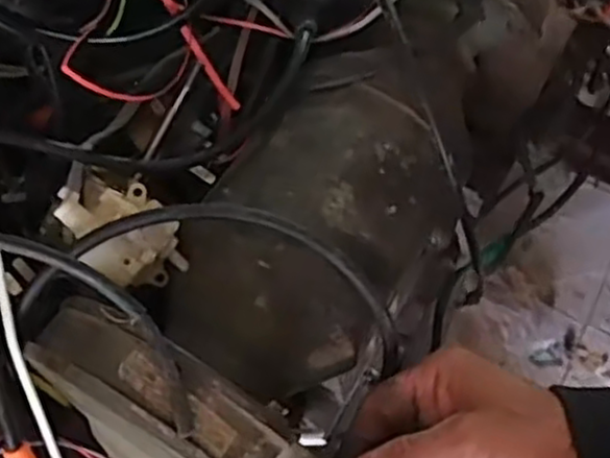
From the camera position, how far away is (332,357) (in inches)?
16.59

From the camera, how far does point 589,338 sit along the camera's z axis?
1.56m

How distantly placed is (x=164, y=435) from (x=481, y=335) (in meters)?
1.24

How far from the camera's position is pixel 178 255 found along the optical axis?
16.57 inches

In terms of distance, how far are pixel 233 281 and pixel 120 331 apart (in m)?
0.07

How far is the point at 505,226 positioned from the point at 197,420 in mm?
840

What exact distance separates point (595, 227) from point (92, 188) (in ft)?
4.77

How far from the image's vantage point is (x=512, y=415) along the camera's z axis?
0.37 meters

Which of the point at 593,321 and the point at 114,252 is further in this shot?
the point at 593,321

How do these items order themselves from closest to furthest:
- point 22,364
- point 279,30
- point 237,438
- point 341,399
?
point 237,438
point 22,364
point 279,30
point 341,399

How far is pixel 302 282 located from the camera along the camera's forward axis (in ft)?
1.30

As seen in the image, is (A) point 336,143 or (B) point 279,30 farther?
(B) point 279,30

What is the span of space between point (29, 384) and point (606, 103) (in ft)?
2.10

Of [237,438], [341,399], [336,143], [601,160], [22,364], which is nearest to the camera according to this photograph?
[237,438]

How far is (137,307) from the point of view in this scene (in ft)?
1.11

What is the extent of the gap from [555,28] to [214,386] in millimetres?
307

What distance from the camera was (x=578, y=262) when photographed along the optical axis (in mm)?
1644

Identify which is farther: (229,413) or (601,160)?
(601,160)

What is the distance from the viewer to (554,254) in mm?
1633

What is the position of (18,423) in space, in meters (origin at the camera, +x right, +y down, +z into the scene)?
(-0.148, 0.100, 0.391)

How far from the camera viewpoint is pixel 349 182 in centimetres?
41.9

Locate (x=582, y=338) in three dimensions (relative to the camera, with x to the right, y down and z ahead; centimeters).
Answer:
(53.3, 21.1, 156.1)

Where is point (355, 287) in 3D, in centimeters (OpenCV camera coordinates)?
(2.5, 3.0, 40.5)
